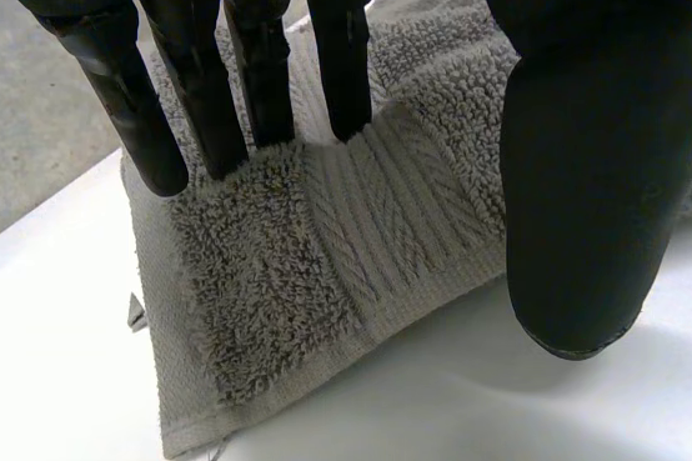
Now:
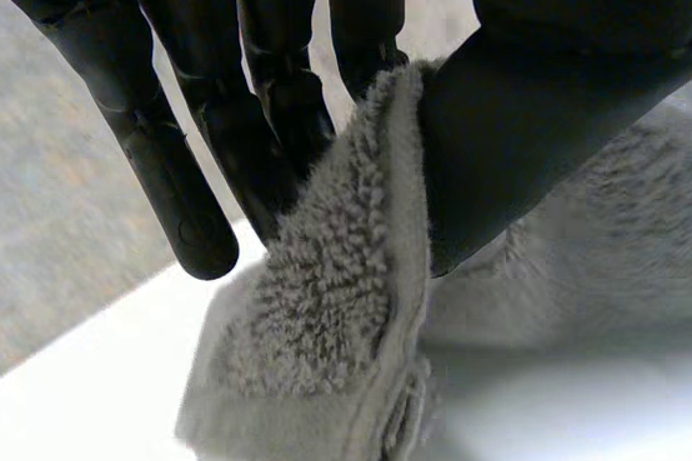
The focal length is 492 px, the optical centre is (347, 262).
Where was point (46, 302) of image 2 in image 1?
out of view
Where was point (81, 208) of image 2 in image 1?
out of view
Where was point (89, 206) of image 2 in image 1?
out of view
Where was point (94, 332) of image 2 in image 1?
out of view
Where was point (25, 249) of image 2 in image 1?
out of view
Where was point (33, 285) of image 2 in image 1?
out of view
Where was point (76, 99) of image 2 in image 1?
out of view
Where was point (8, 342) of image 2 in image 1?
out of view
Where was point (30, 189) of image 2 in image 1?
out of view
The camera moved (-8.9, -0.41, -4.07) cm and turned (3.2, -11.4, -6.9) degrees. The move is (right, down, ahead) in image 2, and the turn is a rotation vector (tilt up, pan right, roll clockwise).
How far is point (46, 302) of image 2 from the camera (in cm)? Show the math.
Same point in image 1: out of view, so can't triangulate
Depth ≈ 55.6 cm
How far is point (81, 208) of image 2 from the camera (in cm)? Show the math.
Same point in image 1: out of view, so can't triangulate
Depth ≈ 54.8 cm
